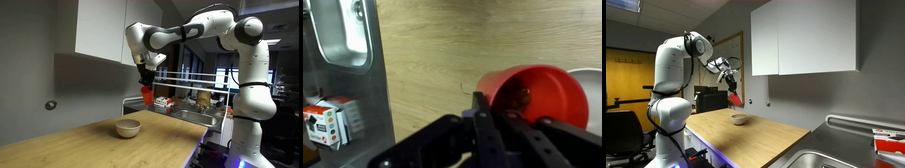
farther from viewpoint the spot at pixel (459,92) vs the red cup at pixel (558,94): the spot at pixel (459,92)
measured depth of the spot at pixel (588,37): 369 millimeters
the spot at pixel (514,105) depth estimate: 228 millimeters
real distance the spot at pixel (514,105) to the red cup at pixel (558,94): 48 millimeters
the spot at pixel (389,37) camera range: 617 millimeters
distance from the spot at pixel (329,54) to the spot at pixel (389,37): 382 millimeters
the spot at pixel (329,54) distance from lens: 834 millimeters
